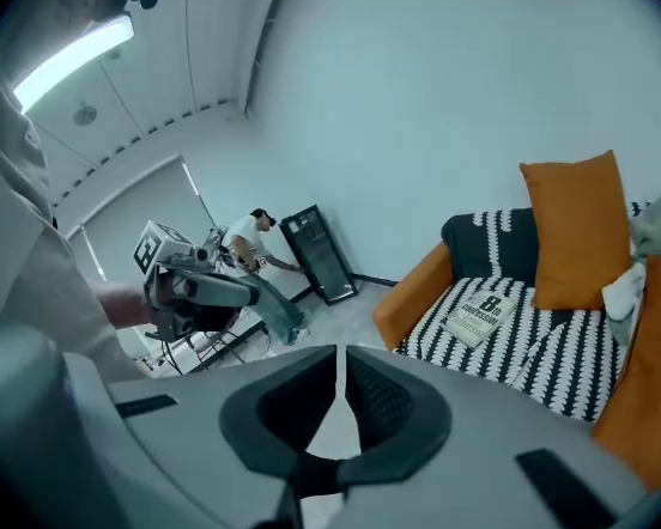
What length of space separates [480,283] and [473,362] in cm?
47.7

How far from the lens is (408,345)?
690mm

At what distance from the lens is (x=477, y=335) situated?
1.642 feet

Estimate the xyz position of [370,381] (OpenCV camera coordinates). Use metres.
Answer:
(0.018, 0.056, 0.076)

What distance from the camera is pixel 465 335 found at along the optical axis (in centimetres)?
53.2

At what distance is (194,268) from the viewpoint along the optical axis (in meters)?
0.24

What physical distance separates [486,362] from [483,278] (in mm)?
521

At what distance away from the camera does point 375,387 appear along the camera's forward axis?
0.07 m

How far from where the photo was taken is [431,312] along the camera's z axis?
0.77 metres

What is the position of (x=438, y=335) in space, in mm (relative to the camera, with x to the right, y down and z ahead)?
(434, 292, 631)

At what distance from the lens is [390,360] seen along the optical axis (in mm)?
81

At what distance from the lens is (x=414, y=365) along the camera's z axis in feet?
0.24

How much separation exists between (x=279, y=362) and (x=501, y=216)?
103.3 cm

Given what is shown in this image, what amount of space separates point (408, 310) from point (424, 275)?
192 mm

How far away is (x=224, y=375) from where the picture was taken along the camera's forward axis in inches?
2.47

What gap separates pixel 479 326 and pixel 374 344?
901mm

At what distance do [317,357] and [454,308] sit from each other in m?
0.85

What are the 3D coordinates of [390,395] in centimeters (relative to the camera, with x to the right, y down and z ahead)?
(2.4, 5.4, 6.2)
